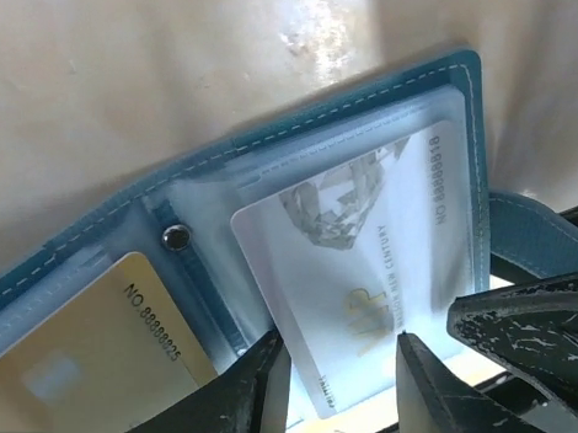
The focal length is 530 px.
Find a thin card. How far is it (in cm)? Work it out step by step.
Position in the image: (354, 240)
Opposite edges: (275, 316), (470, 228)
Apparent size = sqrt((470 - 275)**2 + (316 - 228)**2) = 214 px
Real size ~ 5.6 cm
Depth = focal length * real size / apparent size = 530 * 5.6 / 214 = 13.9 cm
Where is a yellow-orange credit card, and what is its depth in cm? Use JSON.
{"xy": [107, 363], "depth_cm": 11.2}
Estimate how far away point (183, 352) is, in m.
0.122
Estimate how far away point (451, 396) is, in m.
0.096
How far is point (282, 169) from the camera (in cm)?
11.0
